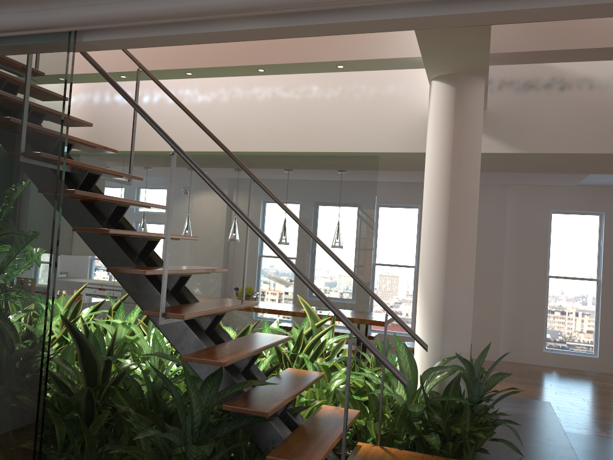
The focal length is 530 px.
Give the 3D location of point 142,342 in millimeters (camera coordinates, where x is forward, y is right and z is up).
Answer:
(3532, -1089, -747)

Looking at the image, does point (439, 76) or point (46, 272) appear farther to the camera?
point (439, 76)

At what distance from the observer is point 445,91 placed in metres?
3.14

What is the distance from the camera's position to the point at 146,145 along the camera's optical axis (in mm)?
4715

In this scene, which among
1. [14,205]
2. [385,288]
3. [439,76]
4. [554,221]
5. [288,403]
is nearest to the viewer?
[14,205]

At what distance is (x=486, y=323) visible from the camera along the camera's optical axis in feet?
26.6

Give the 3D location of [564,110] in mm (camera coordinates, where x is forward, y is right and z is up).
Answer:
(3682, 1787, 828)

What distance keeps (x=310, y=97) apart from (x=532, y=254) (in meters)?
5.31

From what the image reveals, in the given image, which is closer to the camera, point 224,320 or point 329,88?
point 329,88

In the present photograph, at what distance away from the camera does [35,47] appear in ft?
7.10

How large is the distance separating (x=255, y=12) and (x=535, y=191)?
23.9 feet

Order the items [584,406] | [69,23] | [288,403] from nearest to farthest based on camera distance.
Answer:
1. [69,23]
2. [288,403]
3. [584,406]

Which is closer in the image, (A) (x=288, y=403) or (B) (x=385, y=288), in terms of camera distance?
(A) (x=288, y=403)

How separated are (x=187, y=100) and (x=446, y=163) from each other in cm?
250

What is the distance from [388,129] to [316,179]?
2.35 feet

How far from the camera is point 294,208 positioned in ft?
14.5

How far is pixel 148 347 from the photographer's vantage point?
3577 millimetres

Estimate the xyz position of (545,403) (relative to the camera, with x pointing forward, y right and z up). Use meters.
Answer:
(4.31, 1.94, -1.41)

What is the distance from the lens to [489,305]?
26.6 feet

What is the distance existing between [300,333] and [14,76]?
2039mm

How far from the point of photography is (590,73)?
364 centimetres

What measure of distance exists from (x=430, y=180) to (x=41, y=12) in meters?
2.16

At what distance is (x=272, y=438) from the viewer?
228 cm
